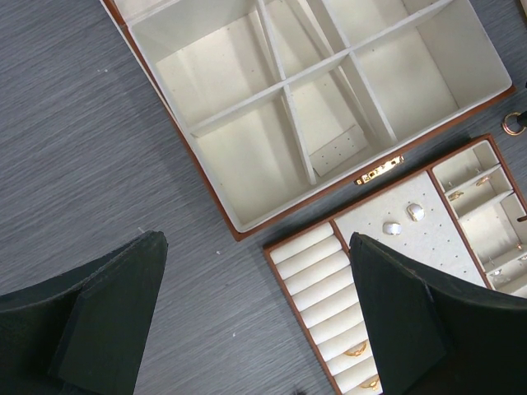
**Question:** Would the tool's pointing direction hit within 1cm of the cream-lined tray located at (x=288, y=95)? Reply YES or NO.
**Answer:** NO

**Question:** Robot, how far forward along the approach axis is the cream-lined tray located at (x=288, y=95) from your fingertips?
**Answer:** 13.0cm

